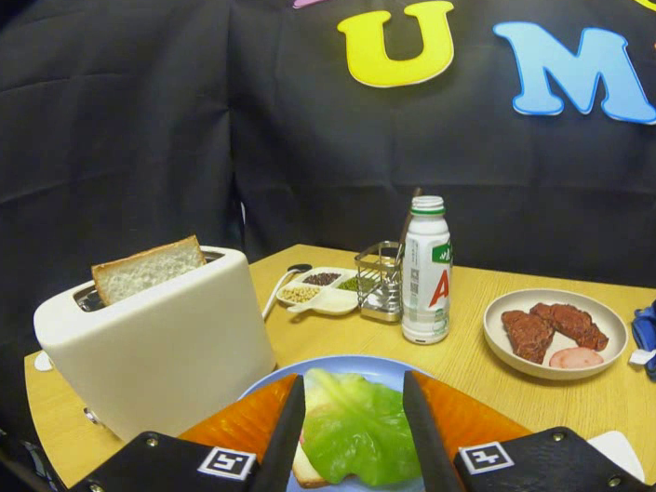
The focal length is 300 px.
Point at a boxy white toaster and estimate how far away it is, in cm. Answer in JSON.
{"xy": [160, 344], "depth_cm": 19.6}
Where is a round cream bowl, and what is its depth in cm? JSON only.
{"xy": [555, 331], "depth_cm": 33.1}
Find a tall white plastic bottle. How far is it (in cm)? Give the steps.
Position in the image: (426, 273)
Opposite edges: (401, 268), (450, 270)
Size in the image = sqrt((450 - 401)^2 + (270 - 268)^2) = 49 px
Physical size ≈ 5.9 cm
Depth = focal length * physical size / size in the image = 300 * 5.9 / 49 = 36.1 cm
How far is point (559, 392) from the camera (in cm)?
24.8
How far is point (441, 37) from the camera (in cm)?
49.3
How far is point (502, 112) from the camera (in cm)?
50.8
